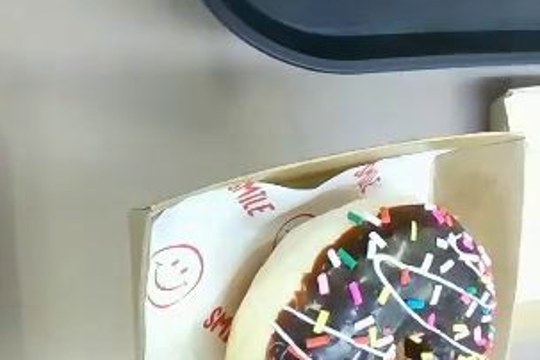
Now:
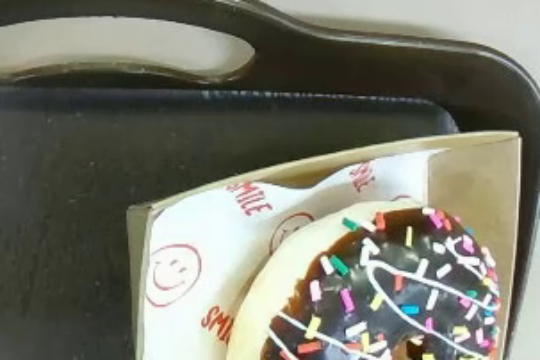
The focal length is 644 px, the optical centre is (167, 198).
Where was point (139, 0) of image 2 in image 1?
out of view
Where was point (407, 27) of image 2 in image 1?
out of view
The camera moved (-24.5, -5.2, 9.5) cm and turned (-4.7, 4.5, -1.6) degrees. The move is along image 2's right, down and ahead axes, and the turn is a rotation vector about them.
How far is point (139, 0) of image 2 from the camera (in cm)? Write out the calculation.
In image 1: out of view, so can't triangulate
Estimated depth ≈ 15.5 cm
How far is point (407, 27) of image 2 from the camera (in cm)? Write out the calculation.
In image 1: out of view, so can't triangulate
Estimated depth ≈ 19.9 cm
